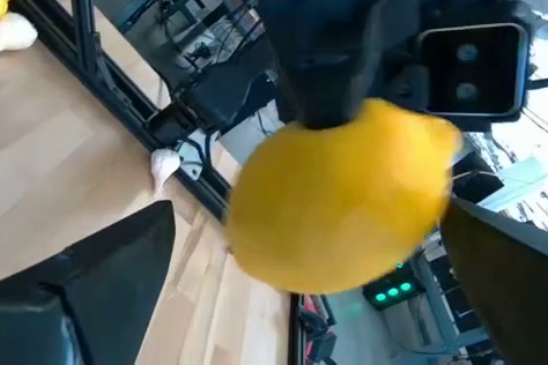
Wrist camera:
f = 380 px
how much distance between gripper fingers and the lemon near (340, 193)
I'd put it at 19 mm.

